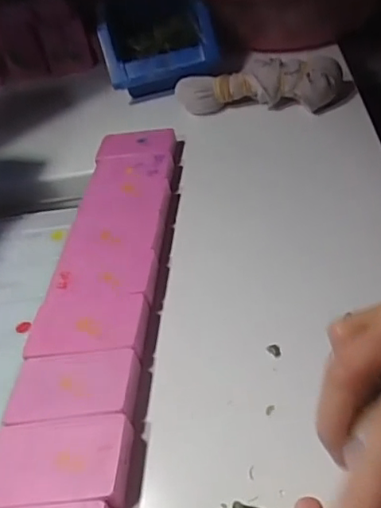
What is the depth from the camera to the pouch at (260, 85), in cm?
56.4
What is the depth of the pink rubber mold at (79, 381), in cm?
31.0
